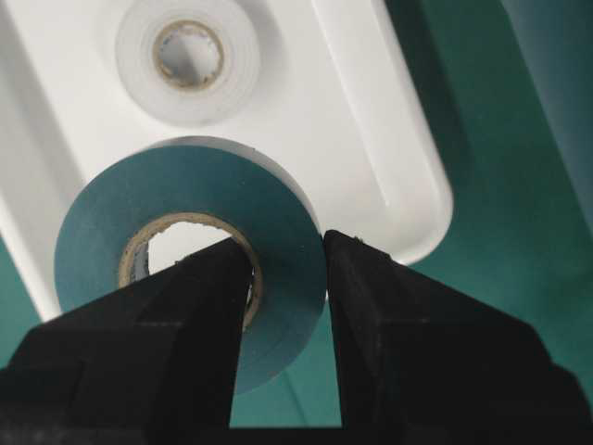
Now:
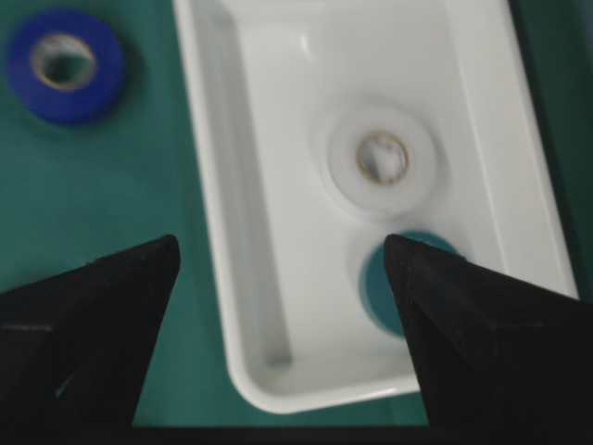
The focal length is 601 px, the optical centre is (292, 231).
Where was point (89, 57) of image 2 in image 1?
out of view
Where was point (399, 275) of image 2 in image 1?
on the gripper
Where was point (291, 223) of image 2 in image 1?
[103, 154]
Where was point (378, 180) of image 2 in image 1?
[191, 82]
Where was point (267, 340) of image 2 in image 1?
hidden
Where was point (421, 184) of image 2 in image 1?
[243, 76]
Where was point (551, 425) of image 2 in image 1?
on the gripper
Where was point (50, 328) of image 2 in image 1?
on the gripper
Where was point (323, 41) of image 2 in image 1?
out of view
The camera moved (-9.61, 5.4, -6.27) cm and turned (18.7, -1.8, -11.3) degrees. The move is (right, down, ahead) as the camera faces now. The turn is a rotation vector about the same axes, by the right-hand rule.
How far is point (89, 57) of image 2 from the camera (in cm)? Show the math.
Match in image 1: out of view, so can't triangulate
Estimated depth ≈ 39.2 cm
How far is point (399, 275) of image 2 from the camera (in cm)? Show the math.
Match in image 1: it moves with the camera, so can't triangulate
Estimated depth ≈ 14.0 cm
